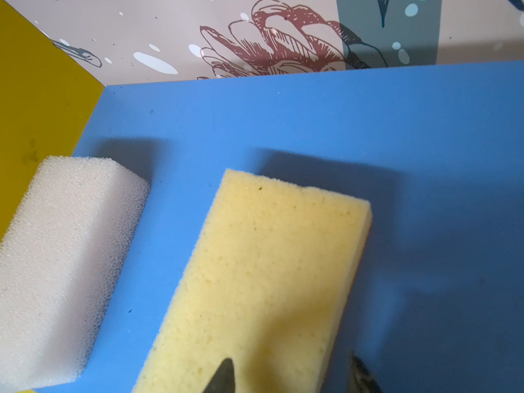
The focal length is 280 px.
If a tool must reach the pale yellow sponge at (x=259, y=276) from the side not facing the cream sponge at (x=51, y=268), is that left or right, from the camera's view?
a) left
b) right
b) right
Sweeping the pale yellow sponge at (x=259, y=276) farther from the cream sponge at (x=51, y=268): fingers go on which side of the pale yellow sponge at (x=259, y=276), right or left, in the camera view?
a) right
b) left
b) left
